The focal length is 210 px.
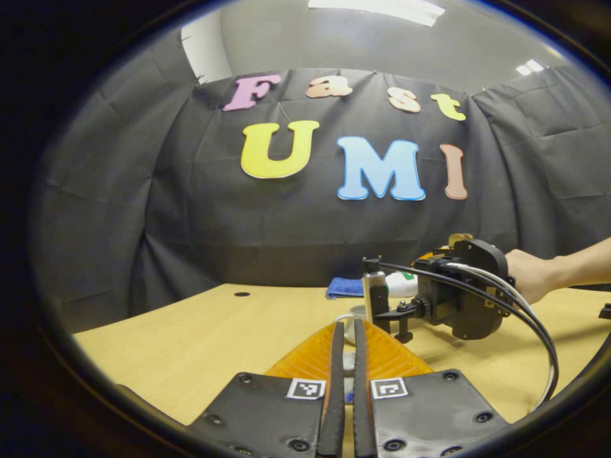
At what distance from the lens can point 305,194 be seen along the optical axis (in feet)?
2.682

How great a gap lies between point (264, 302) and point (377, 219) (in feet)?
1.790

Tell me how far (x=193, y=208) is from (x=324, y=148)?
2.167ft

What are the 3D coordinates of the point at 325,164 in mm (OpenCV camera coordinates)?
(76, -307, 819)

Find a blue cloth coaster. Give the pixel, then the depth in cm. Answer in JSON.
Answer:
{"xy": [344, 288], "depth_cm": 68.1}

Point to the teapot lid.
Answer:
[349,365]

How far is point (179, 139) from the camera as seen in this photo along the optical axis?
0.888 metres

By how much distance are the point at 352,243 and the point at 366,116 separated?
2.271ft

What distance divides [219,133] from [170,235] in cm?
61.0

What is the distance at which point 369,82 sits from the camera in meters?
0.851

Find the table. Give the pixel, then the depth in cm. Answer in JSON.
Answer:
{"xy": [202, 338], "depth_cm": 34.4}

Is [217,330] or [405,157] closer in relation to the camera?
[217,330]

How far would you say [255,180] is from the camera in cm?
84.4

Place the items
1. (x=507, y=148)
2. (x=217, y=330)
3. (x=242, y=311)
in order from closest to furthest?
(x=217, y=330) → (x=242, y=311) → (x=507, y=148)

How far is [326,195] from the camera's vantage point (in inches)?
31.81

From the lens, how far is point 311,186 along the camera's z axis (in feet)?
2.680

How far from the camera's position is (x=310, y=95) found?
878 mm

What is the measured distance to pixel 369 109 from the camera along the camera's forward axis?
2.721ft

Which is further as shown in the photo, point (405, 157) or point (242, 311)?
point (405, 157)

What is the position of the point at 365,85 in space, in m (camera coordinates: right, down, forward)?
(0.284, -0.916, 0.851)

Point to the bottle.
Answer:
(402, 284)
